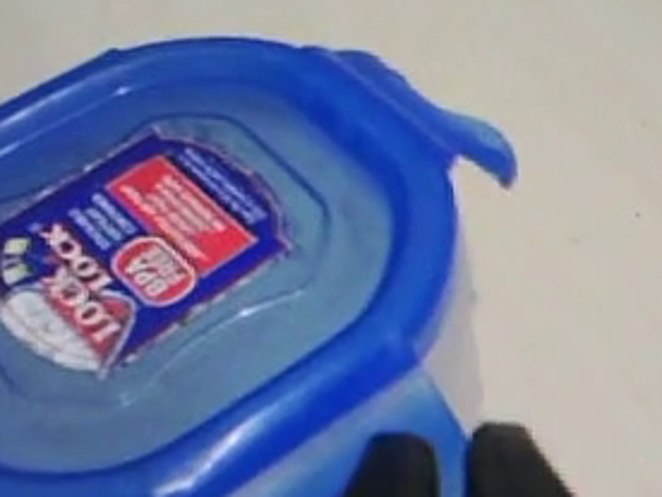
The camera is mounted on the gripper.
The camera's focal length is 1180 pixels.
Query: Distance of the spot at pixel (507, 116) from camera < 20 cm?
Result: No.
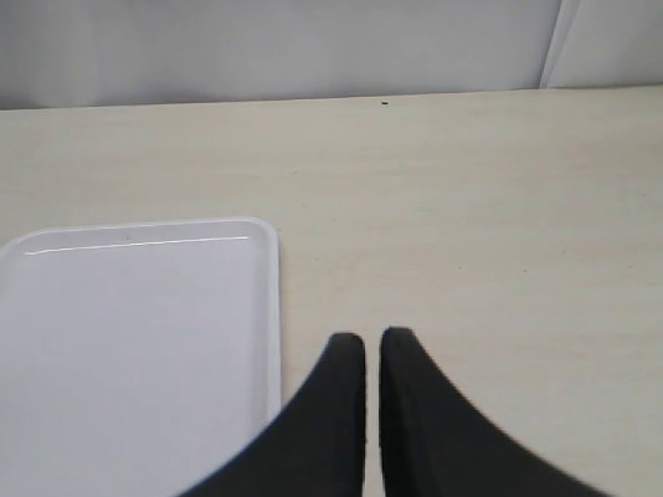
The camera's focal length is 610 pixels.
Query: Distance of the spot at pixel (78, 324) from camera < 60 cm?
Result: Yes.
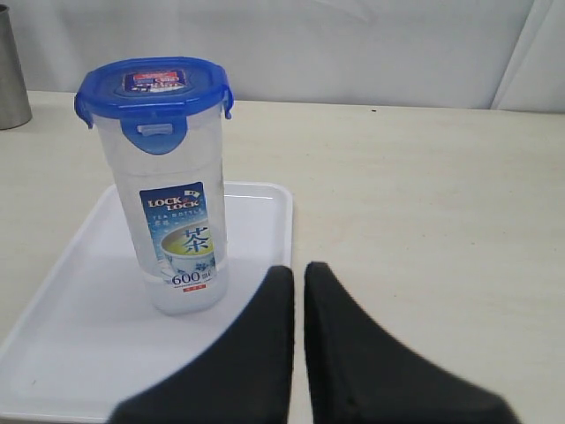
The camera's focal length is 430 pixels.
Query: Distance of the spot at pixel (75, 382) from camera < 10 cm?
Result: No.
